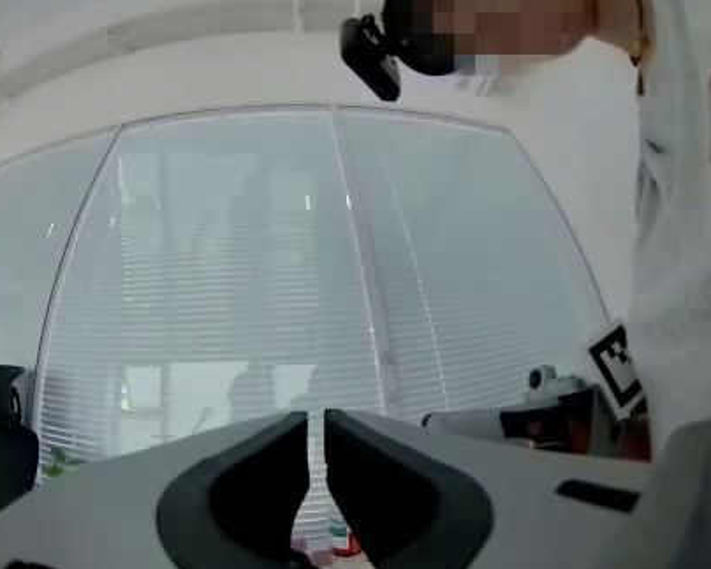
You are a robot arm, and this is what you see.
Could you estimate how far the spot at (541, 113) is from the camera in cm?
152.0cm
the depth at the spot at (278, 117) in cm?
110.5cm
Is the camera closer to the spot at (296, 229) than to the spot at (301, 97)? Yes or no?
Yes
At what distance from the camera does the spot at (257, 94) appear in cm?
114.7cm
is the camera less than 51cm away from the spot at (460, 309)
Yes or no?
No
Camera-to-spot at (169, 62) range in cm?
122.2cm
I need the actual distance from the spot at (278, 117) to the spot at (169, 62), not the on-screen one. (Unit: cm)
113.6cm
